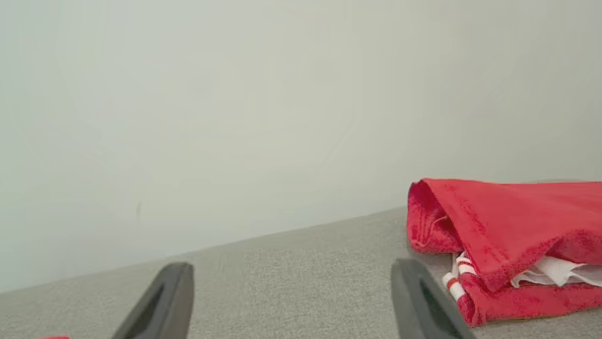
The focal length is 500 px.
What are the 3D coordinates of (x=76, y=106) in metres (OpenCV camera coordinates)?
(-0.247, -0.068, 0.567)

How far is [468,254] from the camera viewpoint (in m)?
0.312

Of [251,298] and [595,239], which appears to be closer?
[595,239]

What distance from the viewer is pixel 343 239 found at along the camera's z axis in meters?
0.421

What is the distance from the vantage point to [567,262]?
27.3 cm

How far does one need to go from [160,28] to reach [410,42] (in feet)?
0.886

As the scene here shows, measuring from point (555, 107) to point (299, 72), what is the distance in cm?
31.1

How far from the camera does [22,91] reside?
55.9 centimetres

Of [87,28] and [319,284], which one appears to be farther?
[87,28]

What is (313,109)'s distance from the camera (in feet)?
1.931

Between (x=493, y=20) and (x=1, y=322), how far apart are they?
0.571 meters

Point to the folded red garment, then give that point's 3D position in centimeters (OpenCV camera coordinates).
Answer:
[593,240], at (16.2, 3.8, 26.7)

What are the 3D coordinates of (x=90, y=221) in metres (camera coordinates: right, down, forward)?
(-0.255, 0.063, 0.599)

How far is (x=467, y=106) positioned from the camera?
60.2cm

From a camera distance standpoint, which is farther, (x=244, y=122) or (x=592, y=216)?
(x=244, y=122)

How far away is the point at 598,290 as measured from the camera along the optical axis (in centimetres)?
27.1

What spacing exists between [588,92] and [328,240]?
1.318 ft

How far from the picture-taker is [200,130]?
58.5cm
